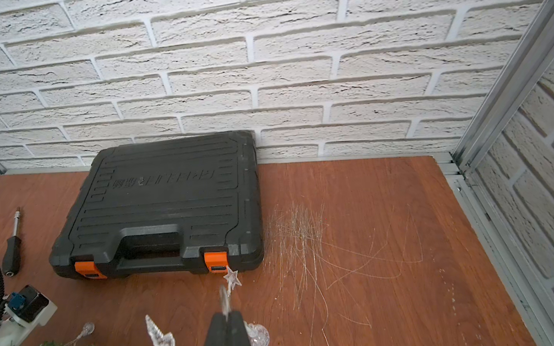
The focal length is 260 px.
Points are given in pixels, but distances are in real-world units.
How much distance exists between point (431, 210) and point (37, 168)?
947mm

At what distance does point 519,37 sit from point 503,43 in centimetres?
1.7

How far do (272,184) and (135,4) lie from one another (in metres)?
0.387

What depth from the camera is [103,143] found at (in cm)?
56.6

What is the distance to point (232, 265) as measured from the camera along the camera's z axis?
1.315ft

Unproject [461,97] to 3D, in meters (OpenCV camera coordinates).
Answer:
(0.318, -0.124, 0.536)

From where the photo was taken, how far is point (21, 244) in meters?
0.467

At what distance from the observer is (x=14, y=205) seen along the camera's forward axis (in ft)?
1.760

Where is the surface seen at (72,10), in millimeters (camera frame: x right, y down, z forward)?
(-332, -249, 372)

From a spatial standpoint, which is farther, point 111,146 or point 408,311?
point 111,146

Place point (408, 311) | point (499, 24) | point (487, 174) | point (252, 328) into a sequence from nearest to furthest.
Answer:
point (252, 328) < point (408, 311) < point (499, 24) < point (487, 174)

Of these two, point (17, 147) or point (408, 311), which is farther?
point (17, 147)

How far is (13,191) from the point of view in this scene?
1.860 feet

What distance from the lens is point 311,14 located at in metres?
0.418

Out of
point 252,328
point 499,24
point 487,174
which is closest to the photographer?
point 252,328

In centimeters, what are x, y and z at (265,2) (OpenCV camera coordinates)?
(-2.1, -23.7, 39.7)

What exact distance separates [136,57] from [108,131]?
20.7cm

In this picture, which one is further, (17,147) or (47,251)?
(17,147)

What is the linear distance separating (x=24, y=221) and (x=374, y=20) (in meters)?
0.808

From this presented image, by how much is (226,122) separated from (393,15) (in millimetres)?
319

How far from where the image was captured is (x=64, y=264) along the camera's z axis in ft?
1.195

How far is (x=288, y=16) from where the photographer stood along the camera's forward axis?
41.6 cm

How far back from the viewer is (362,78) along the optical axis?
1.647ft
